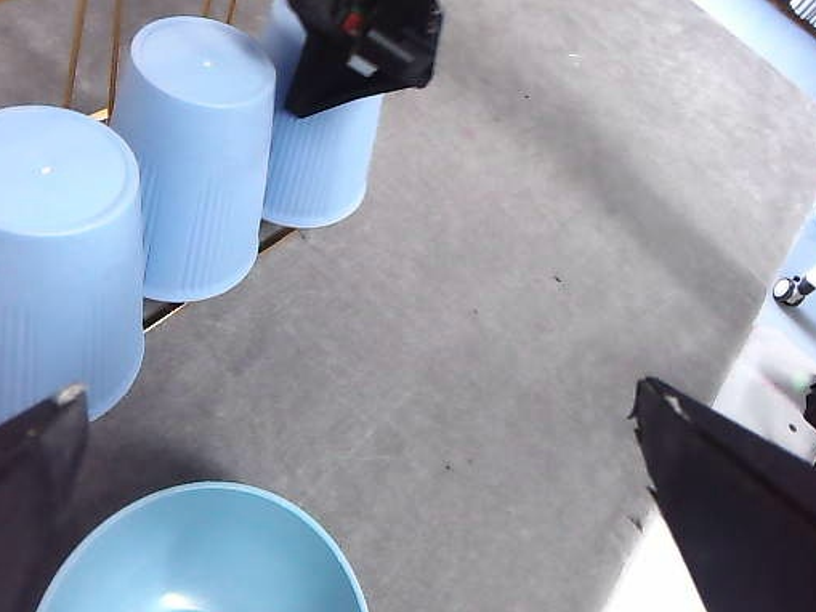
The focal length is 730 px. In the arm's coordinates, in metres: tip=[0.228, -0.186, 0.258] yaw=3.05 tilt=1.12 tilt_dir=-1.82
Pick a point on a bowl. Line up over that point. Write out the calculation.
Bowl: at (209, 556)
Going straight down, the gripper lands: below the image
Error right in the image: about -0.001 m
Error up in the image: about 0.041 m
Image right, in the arm's axes = (cos(yaw), sin(yaw)) = (cos(3.05), sin(3.05)) = (-0.996, 0.091)
Image up, in the arm's axes = (-sin(yaw), cos(yaw)) = (-0.091, -0.996)
Move = error right * image right + error up * image up = -0.001 * (-0.996, 0.091) + 0.041 * (-0.091, -0.996) = (-0.003, -0.041) m
New position = tip + move = (0.228, -0.186) + (-0.003, -0.041) = (0.225, -0.227) m
Distance to move = sqrt((-0.003)^2 + (-0.041)^2) = 0.041 m
Lined up to begin with (within 0.02 m)? 0.041 >= 0.02, so no
